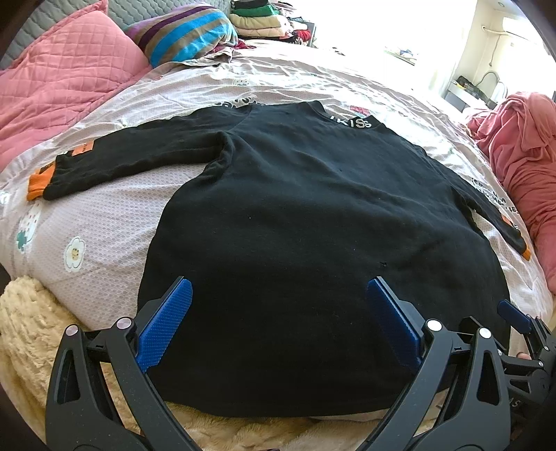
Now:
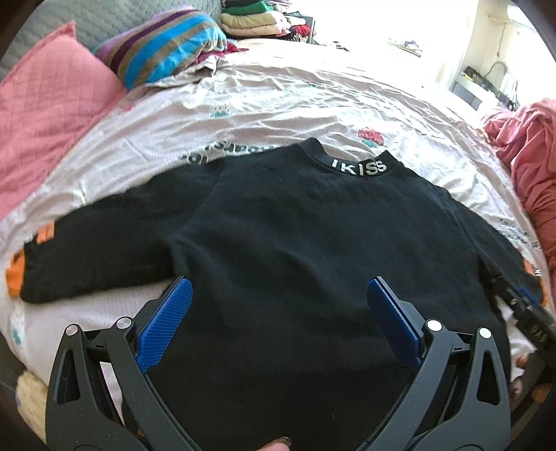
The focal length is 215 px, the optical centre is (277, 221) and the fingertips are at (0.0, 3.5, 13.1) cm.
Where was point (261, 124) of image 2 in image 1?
[276, 91]
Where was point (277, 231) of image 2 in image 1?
[292, 143]
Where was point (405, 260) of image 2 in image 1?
[390, 176]
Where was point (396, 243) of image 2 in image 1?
[382, 166]
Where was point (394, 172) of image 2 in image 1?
[377, 129]
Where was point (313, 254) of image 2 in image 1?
[321, 157]
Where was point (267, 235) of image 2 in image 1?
[287, 143]
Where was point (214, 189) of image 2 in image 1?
[246, 118]
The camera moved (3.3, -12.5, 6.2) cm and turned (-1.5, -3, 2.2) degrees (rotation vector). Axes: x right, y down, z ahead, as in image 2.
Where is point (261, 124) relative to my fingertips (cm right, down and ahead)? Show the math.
Match in image 1: (276, 91)
Lens distortion: too large to triangulate
Estimated depth ~ 31.7 cm
Right of the camera ~ -2.6 cm
Down from the camera ~ -15.6 cm
From the fingertips = (right, down, depth) - fingertips = (-2.6, -15.6, 31.7) - (0.0, 3.5, 13.1) = (-2.6, -19.1, 18.6) cm
Between the fingers? no
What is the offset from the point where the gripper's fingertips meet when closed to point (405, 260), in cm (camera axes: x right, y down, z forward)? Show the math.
Match in image 1: (390, 176)
Lens distortion: too large to triangulate
Estimated depth ~ 20.4 cm
Right of the camera ~ 14.1 cm
Down from the camera ~ 4.3 cm
From the fingertips = (right, down, depth) - fingertips = (14.1, 4.3, 20.4) - (0.0, 3.5, 13.1) = (14.1, 0.8, 7.3) cm
Between the fingers? no
